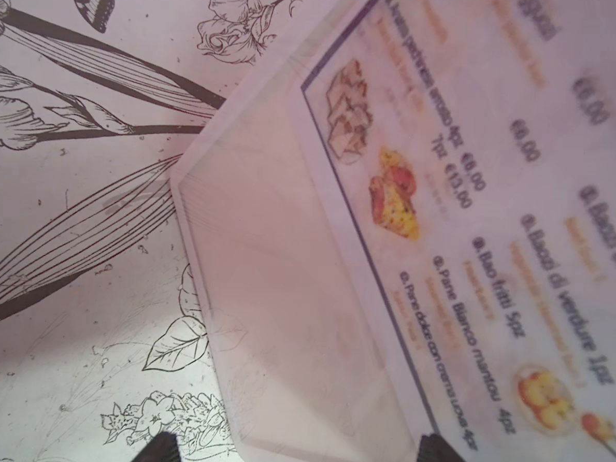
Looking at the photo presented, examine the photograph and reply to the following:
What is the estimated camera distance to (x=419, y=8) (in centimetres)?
9.4

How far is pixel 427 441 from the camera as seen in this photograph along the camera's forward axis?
8.8cm

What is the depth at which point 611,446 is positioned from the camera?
0.233 ft

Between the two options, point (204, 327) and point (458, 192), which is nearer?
point (458, 192)

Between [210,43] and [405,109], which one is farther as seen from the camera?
[210,43]

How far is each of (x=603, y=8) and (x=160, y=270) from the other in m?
0.21

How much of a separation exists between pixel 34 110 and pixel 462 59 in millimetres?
227

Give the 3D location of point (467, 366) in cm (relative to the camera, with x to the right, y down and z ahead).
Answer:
(4.3, 3.4, 9.2)

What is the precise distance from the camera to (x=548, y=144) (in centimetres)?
7.6

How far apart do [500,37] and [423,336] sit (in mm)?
73

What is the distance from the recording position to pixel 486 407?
89 millimetres

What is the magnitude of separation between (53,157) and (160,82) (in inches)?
3.15

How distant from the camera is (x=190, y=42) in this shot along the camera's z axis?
10.04 inches

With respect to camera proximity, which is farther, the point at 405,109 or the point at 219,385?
the point at 219,385

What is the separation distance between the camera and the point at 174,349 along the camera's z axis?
20.0 centimetres

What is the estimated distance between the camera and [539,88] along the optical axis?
0.08m

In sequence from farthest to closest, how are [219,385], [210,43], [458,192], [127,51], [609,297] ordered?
1. [210,43]
2. [127,51]
3. [219,385]
4. [458,192]
5. [609,297]

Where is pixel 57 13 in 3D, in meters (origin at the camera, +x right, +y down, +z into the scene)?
(-0.154, -0.125, 0.222)

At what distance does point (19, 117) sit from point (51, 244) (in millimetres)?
71

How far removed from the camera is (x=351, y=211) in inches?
4.57

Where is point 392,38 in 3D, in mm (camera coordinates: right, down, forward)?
(23, -49, 100)

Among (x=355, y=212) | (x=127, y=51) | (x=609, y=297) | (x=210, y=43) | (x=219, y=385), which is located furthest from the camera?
(x=210, y=43)

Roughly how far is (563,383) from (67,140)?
0.25m
